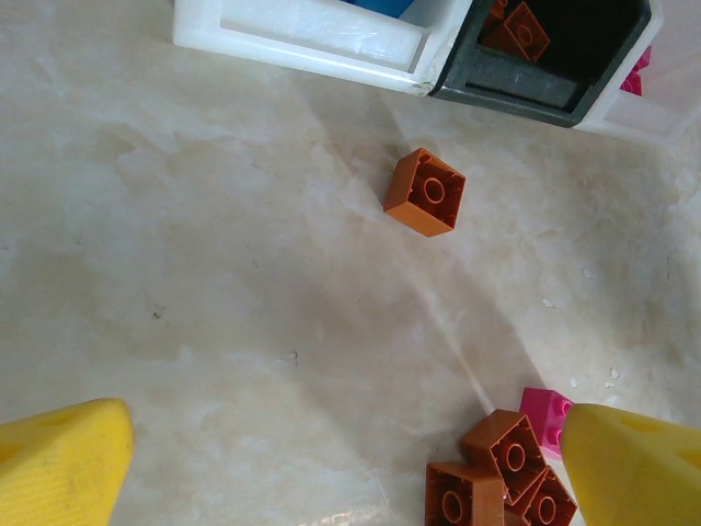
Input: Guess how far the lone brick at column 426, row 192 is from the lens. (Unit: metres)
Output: 0.220 m
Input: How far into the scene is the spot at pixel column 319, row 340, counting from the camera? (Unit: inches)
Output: 7.7 in
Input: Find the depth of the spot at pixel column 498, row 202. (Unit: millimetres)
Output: 268 mm
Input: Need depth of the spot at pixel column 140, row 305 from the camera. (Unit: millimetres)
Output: 162 mm
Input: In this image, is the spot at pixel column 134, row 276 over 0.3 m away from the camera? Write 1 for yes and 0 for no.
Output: 0
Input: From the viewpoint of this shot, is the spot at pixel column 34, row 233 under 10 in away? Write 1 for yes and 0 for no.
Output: 1
